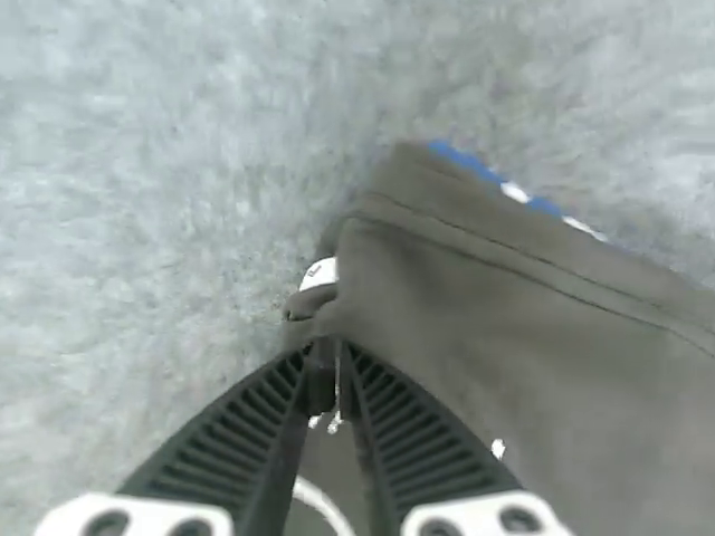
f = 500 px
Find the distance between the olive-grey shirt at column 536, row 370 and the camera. ~5.9 inches
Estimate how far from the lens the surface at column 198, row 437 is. ~3.6 inches
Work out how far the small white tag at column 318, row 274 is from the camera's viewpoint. ~5.7 inches
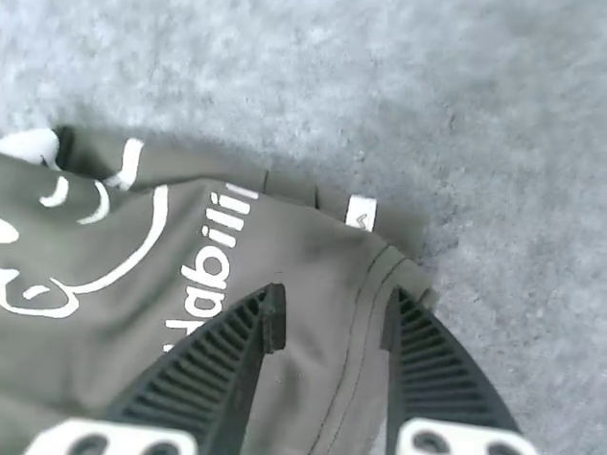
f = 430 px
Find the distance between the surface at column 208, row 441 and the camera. ~3.0 inches
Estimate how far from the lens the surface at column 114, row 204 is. ~5.9 inches
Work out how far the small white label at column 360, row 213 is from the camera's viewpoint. ~6.3 inches
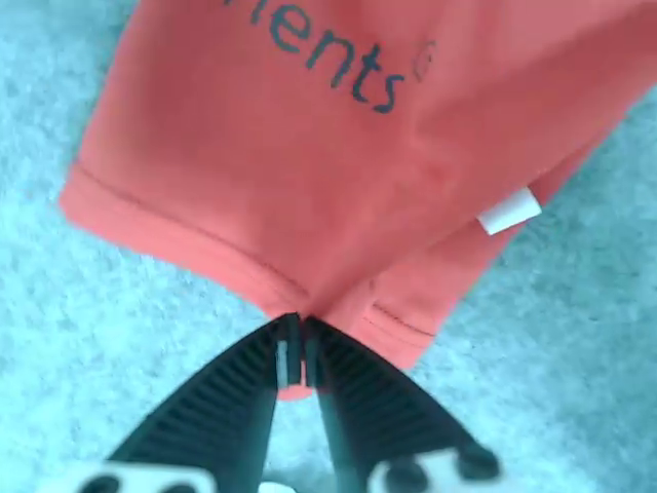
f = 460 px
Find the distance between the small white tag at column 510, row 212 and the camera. ~5.9 inches
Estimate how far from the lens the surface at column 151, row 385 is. ~7.7 inches
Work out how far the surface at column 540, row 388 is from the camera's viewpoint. ~7.9 inches
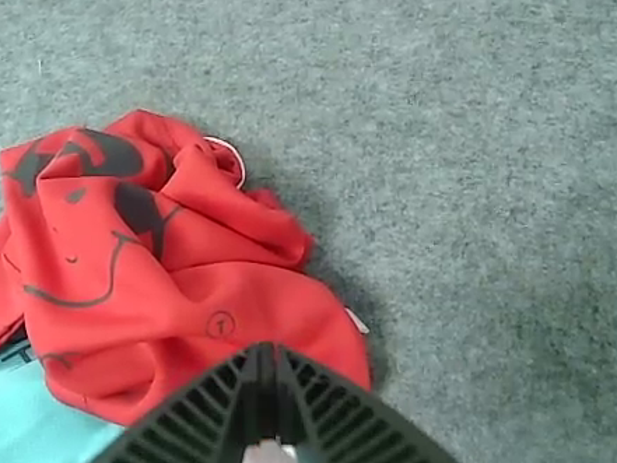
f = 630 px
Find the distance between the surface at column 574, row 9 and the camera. ~13.9 inches
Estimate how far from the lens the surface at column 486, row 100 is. ~13.4 inches
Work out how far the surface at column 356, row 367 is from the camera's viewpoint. ~10.2 inches
